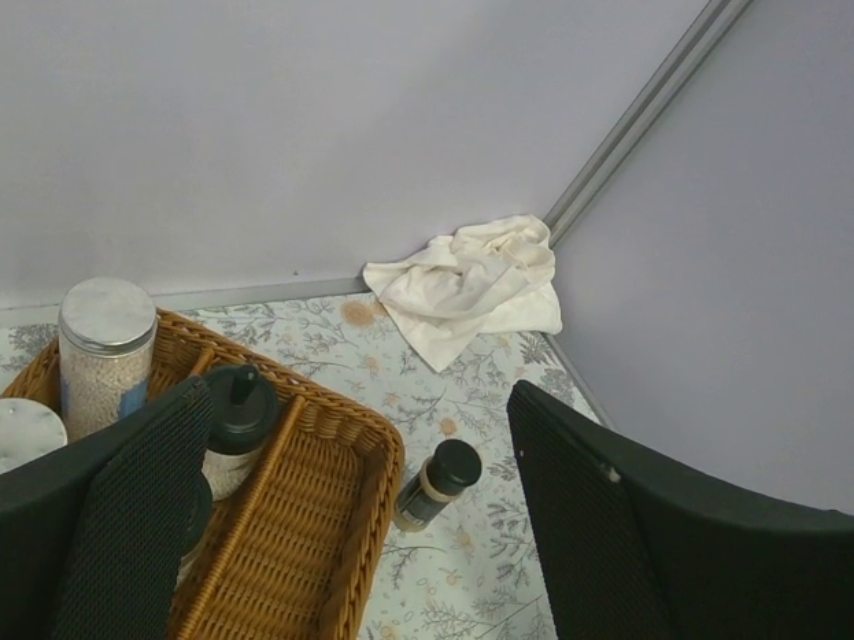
(1) Is it a move to the right to line the TCP up with the silver-lidded shaker seen at x=108, y=354? Yes or no?
Solution: no
(2) Moving forward 20 cm along where it's aimed, does the hand stay short of the silver-lidded shaker seen at x=108, y=354? Yes or no?
Solution: no
